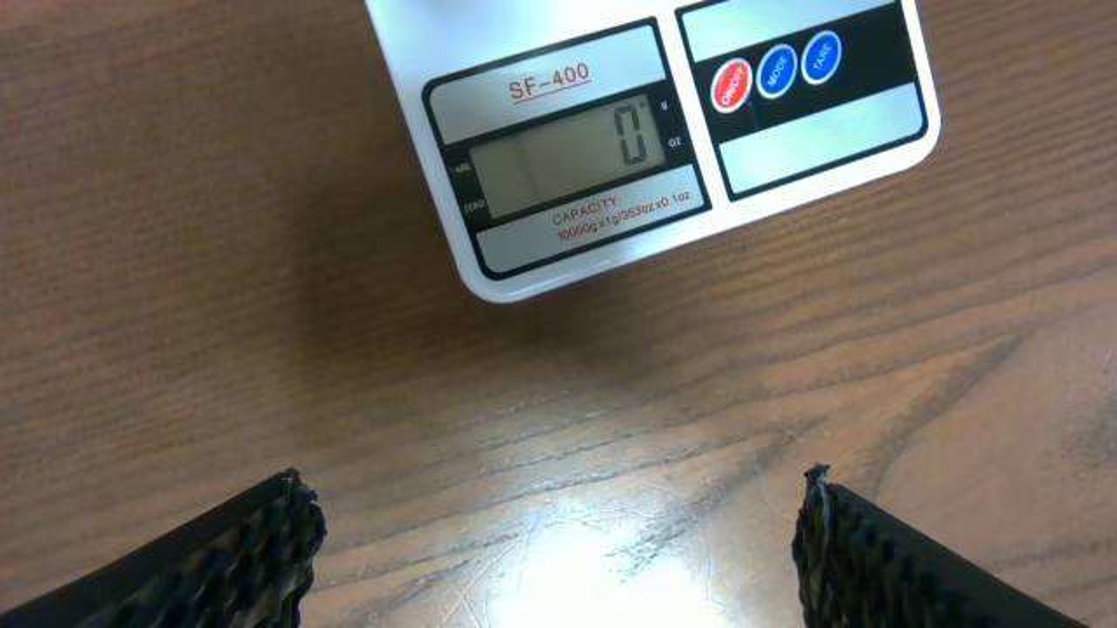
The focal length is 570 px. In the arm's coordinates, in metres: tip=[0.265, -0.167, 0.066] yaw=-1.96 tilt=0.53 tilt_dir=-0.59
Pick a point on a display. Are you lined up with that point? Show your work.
Display: at (596, 147)
Where the gripper would land: (530, 444)
Error right in the image ≈ 0.016 m
Error up in the image ≈ 0.083 m
Image right, in the arm's axes = (cos(yaw), sin(yaw)) = (cos(-1.96), sin(-1.96)) = (-0.379, -0.925)
Image up, in the arm's axes = (-sin(yaw), cos(yaw)) = (0.925, -0.379)
Move = error right × image right + error up × image up = 0.016 × (-0.379, -0.925) + 0.083 × (0.925, -0.379) = (0.071, -0.046) m
Goal = tip + move = (0.265, -0.167) + (0.071, -0.046) = (0.336, -0.213) m
Length of the move = √(0.071² + (-0.046)²) = 0.085 m
Lined up (within 0.02 m)? 0.085 ≥ 0.02, so no
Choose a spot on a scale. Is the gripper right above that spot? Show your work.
Scale: at (630, 122)
Where the gripper would land: (530, 444)
Error right in the image ≈ 0.026 m
Error up in the image ≈ 0.090 m
Image right, in the arm's axes = (cos(yaw), sin(yaw)) = (cos(-1.96), sin(-1.96)) = (-0.379, -0.925)
Image up, in the arm's axes = (-sin(yaw), cos(yaw)) = (0.925, -0.379)
Move = error right × image right + error up × image up = 0.026 × (-0.379, -0.925) + 0.090 × (0.925, -0.379) = (0.073, -0.058) m
Goal = tip + move = (0.265, -0.167) + (0.073, -0.058) = (0.338, -0.225) m
Length of the move = √(0.073² + (-0.058)²) = 0.093 m
Lined up (within 0.02 m)? 0.093 ≥ 0.02, so no
